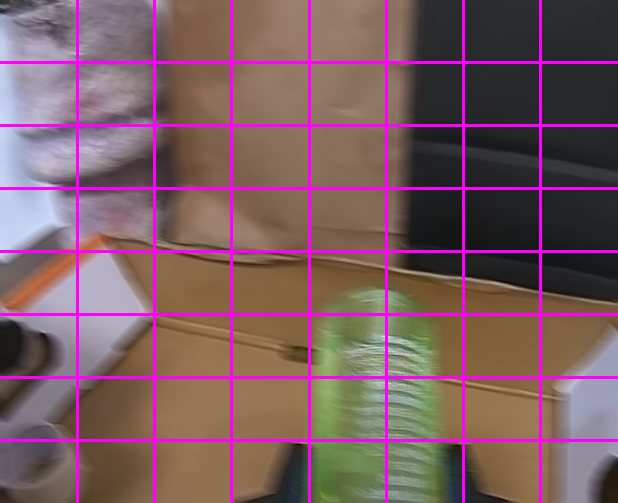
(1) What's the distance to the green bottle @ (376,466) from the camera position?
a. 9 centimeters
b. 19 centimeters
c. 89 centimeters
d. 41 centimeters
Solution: a
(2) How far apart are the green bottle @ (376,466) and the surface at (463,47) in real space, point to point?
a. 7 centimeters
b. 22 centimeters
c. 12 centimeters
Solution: b
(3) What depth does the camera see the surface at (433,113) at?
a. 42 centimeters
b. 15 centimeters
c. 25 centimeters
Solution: c
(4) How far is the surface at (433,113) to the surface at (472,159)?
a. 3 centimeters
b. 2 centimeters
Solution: a
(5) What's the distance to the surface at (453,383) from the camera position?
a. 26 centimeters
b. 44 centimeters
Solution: a
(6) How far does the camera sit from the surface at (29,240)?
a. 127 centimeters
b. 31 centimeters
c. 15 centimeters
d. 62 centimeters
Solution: d
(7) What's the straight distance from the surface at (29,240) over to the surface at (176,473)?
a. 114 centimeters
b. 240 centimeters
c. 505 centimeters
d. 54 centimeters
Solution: d
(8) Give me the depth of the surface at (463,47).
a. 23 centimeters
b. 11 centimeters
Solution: a
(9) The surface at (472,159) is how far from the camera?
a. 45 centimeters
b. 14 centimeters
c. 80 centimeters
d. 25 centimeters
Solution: d
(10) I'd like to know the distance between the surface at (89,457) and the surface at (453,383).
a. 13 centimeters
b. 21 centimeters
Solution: b
